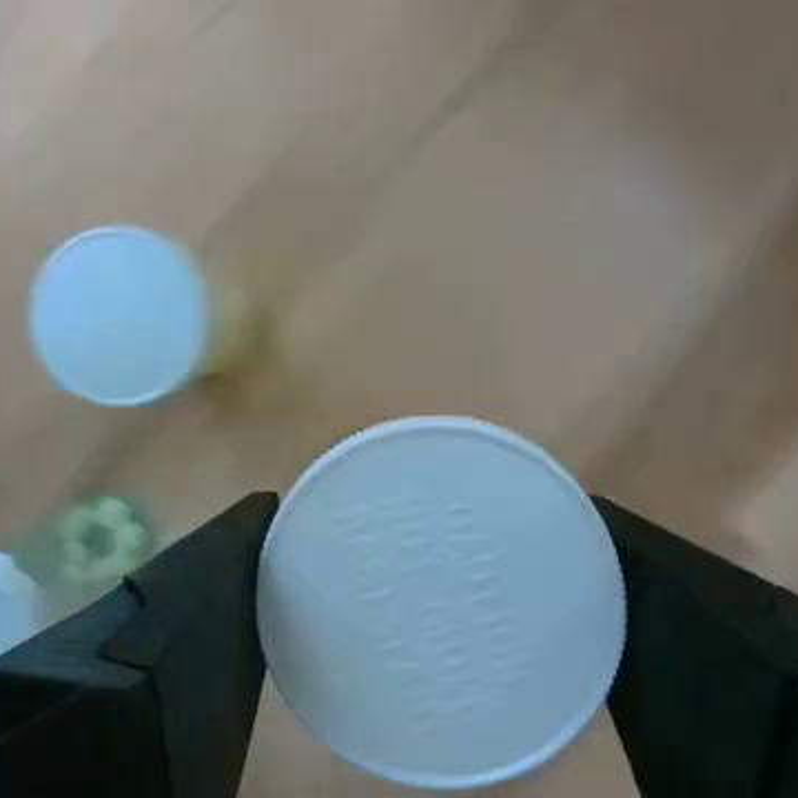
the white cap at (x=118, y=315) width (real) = 2.7 cm.
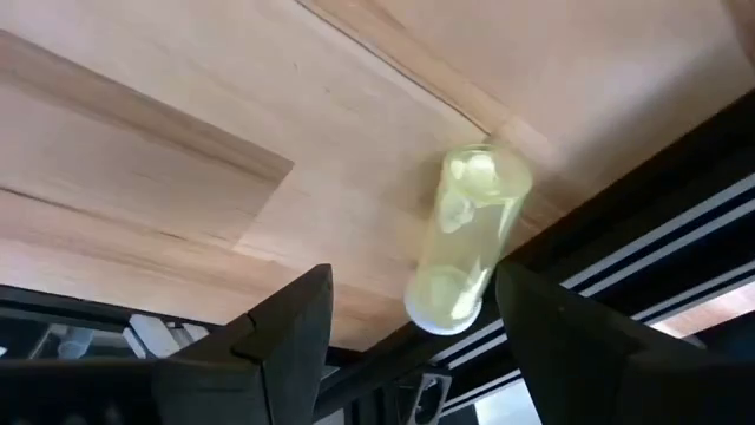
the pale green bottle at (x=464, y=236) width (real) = 2.4 cm.
